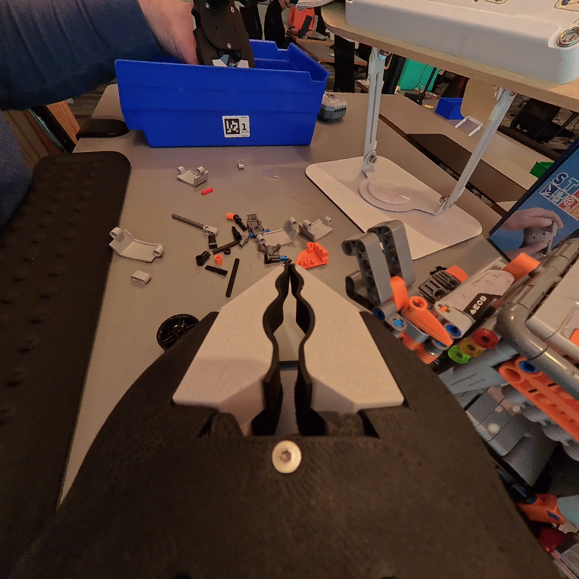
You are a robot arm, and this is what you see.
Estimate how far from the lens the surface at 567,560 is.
0.100 meters
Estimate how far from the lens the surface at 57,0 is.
0.298 meters
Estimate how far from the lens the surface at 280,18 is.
3.797 meters
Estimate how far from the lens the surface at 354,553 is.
0.038 meters
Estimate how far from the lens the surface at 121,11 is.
0.321 meters
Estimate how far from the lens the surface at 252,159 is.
0.386 meters
